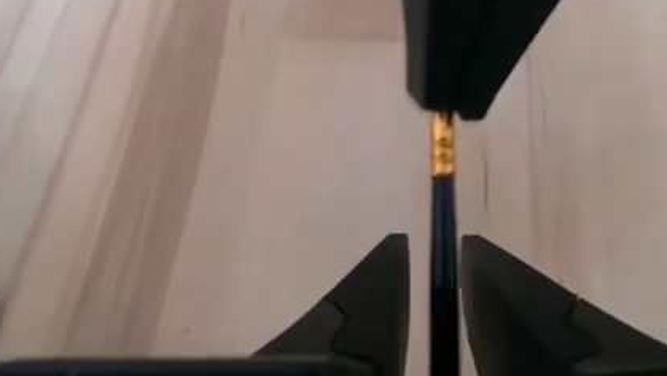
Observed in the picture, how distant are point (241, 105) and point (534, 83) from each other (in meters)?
0.10

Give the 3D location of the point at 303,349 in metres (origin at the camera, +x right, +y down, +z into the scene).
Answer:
(-0.003, 0.019, 0.063)

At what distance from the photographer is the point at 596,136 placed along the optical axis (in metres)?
0.16

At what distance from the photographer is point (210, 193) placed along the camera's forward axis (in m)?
0.17

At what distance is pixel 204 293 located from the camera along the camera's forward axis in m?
0.16

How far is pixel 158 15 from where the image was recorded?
0.21m

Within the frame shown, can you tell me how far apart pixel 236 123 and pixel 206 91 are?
0.02 m

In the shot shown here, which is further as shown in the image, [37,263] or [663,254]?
[37,263]

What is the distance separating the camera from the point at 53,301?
6.65 inches

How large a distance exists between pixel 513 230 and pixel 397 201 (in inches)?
1.48

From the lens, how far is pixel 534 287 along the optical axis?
76 mm

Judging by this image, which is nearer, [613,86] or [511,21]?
[511,21]

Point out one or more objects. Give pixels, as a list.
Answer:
- gold ferrule (441, 144)

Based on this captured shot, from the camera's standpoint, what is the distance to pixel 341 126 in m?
0.18

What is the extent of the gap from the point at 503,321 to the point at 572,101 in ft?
0.40

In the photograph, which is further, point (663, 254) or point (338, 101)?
point (338, 101)

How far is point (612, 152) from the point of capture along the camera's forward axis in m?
0.16

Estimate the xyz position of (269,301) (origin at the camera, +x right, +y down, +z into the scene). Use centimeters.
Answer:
(-1.9, 3.4, 15.9)
